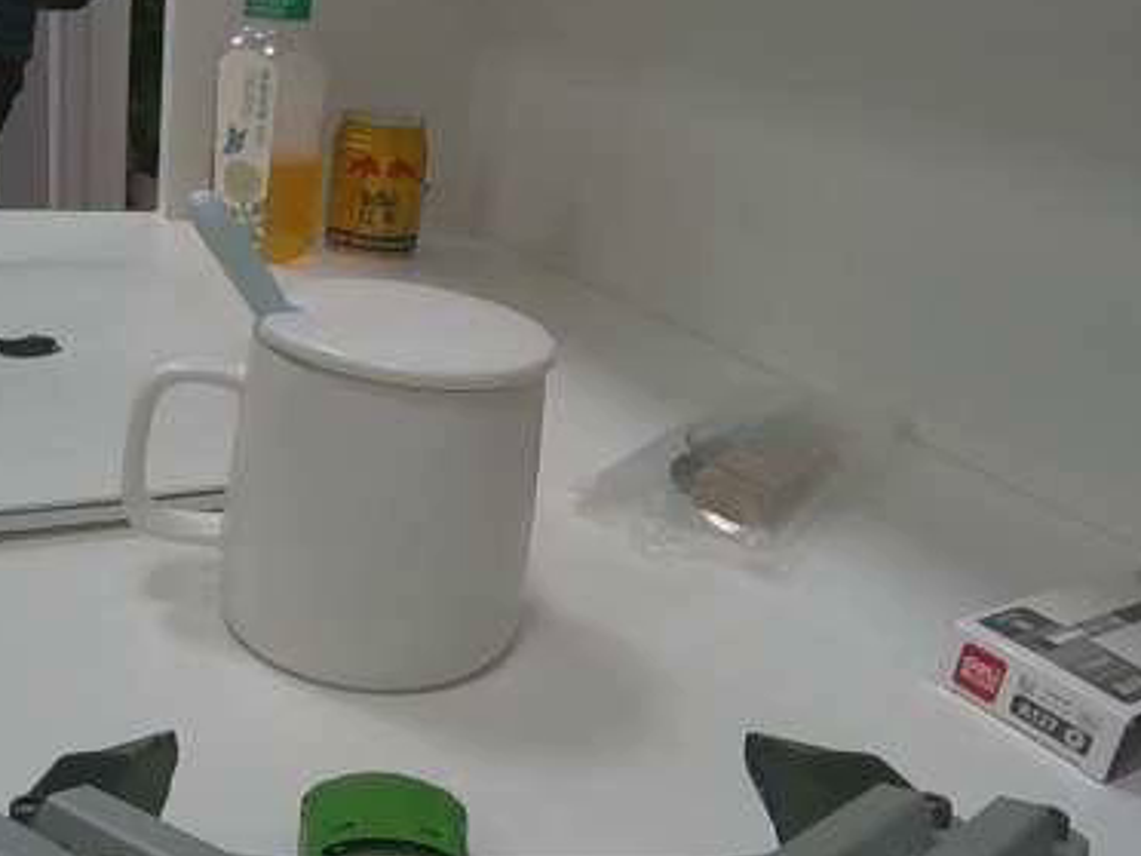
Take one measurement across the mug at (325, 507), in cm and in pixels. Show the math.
True size ≈ 11.4 cm
Opposite edges: (305, 676), (354, 280)
Apparent size = √((354 - 305)² + (676 - 280)²) = 399 px
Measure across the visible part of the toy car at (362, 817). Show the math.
True size ≈ 3.5 cm
Opposite edges: (302, 817), (467, 817)
Apparent size = 467 - 302 = 165 px
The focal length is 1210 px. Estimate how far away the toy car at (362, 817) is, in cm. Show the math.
Depth = focal length × true size / apparent size = 1210 × 3.5 / 165 = 25.7 cm
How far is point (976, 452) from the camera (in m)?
0.559
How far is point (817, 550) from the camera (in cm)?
45.9
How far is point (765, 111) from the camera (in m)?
0.659
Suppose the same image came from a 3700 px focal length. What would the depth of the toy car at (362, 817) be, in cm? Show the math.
Depth = focal length × true size / apparent size = 3700 × 3.5 / 165 = 78.5 cm
